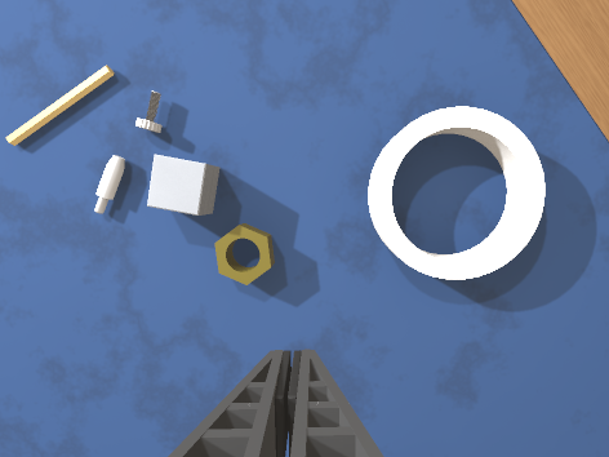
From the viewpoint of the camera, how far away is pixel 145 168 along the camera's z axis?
0.26 meters

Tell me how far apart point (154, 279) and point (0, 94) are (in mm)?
149

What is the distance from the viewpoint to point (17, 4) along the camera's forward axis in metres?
0.26

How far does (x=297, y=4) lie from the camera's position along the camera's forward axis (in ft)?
0.82

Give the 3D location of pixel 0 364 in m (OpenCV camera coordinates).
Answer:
(-0.204, 0.092, 0.280)

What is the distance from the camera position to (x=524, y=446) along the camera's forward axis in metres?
0.26

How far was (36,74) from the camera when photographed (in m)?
0.26

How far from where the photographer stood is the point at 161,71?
0.844 ft

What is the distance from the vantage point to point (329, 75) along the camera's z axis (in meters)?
0.25

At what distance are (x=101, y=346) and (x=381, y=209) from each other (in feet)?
0.67

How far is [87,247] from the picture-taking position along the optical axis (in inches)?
10.61

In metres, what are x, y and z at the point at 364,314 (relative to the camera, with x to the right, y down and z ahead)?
(0.039, 0.056, 0.262)
